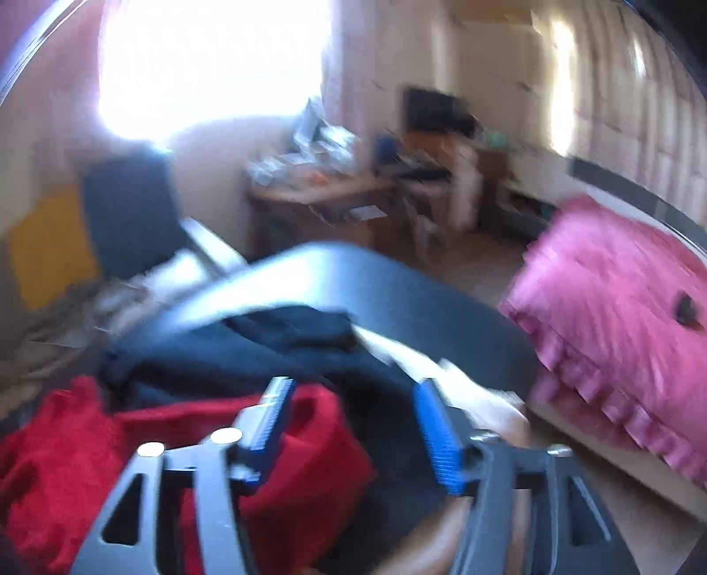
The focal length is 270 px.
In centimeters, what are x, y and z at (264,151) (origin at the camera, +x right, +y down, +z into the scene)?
(-43.2, -77.6, 113.7)

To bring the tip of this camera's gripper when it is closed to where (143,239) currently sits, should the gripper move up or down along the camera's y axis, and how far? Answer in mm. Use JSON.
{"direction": "up", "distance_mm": 280}

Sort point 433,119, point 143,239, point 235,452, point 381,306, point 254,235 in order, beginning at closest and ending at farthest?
point 235,452, point 381,306, point 143,239, point 254,235, point 433,119

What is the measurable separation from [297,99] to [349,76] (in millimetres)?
298

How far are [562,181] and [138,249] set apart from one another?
3.00 metres

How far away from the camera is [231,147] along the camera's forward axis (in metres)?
1.01

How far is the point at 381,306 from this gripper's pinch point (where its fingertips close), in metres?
0.41

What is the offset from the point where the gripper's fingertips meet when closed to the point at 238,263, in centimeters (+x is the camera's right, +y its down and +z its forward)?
(-30.8, -15.7, 55.7)

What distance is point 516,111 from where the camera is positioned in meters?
1.71

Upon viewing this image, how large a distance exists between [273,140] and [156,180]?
0.65m

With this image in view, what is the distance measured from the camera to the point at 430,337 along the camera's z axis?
18.24 inches

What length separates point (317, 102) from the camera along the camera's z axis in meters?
1.13

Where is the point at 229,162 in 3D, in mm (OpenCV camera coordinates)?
(-572, -678, 1042)

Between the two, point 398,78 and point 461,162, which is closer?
point 398,78

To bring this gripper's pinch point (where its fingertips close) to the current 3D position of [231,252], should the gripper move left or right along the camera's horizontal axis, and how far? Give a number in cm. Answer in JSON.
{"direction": "left", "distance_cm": 35.8}

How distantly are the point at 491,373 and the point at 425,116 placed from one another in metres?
1.98

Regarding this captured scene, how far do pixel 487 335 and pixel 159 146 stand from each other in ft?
3.86

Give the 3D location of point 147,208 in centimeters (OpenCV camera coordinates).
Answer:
(-72.6, -35.2, 71.6)

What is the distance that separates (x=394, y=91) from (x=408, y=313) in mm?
1525

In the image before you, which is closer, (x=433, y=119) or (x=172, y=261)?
(x=172, y=261)

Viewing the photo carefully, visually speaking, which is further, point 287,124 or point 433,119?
point 433,119

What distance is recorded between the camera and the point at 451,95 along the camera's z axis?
1.69 meters

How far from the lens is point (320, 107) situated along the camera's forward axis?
1153mm

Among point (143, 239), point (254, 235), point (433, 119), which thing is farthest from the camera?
point (433, 119)

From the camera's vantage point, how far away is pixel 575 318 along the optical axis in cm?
56.4

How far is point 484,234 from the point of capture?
7.216ft

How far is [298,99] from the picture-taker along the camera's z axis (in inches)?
42.33
